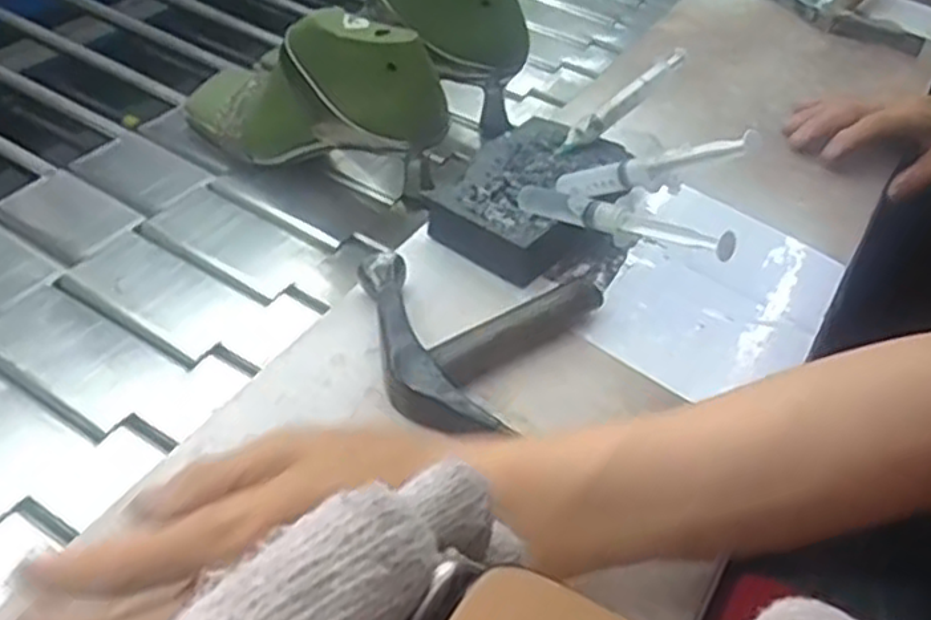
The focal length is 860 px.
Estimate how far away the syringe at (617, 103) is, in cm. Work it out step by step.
Edge pixels: (556, 154), (685, 57)
True size ≈ 11.2 cm
Apparent size = sqrt((685 - 556)^2 + (154 - 57)^2) = 161 px
Depth = focal length * true size / apparent size = 860 * 11.2 / 161 = 59.8 cm
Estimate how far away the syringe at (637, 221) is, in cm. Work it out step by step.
Edge pixels: (516, 196), (735, 249)
True size ≈ 12.7 cm
Apparent size = sqrt((735 - 516)^2 + (249 - 196)^2) = 225 px
Depth = focal length * true size / apparent size = 860 * 12.7 / 225 = 48.5 cm
